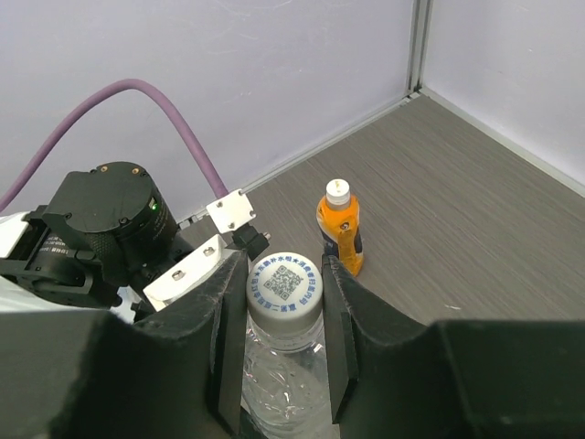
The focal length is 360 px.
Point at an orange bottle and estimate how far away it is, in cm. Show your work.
Position in the image: (341, 233)
Edge pixels: (320, 229), (359, 226)
Apparent span = √((359 − 320)² + (229 − 226)²) = 39 px
True span ≈ 5.4 cm
Depth = focal length × true span ÷ apparent span = 360 × 5.4 ÷ 39 = 49.8 cm
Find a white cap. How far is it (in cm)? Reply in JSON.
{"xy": [285, 285], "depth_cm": 12.6}
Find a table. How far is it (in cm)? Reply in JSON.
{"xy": [474, 201], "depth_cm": 66.6}
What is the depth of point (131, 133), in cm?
63.1
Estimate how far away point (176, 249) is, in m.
0.258
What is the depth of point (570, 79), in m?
0.588
